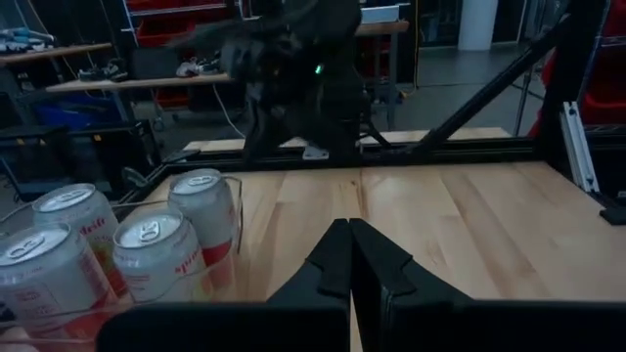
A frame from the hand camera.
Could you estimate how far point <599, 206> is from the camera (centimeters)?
About 43.9 centimeters
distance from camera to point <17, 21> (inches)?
About 141.3 inches
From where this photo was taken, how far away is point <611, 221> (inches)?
About 16.0 inches
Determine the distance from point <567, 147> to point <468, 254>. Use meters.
About 0.313 meters
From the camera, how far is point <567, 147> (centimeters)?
About 52.3 centimeters
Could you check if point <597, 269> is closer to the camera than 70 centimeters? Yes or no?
Yes
